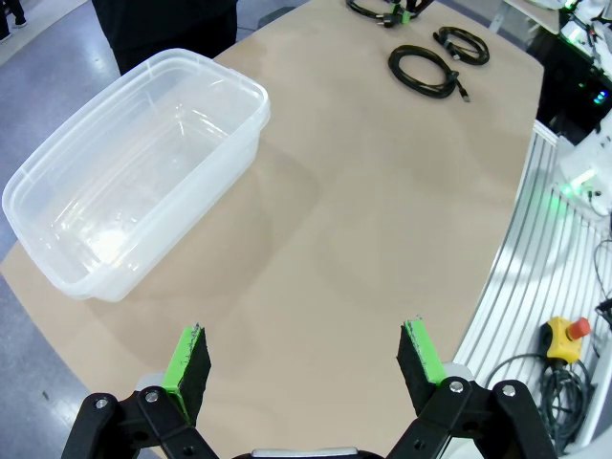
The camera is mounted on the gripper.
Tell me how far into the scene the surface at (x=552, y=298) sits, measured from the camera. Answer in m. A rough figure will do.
0.61 m
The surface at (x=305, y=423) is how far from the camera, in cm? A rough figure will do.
35 cm
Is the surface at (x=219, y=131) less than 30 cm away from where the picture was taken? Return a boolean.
false
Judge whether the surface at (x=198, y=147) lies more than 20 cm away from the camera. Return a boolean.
true
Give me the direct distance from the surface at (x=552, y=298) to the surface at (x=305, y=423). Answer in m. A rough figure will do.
0.60 m
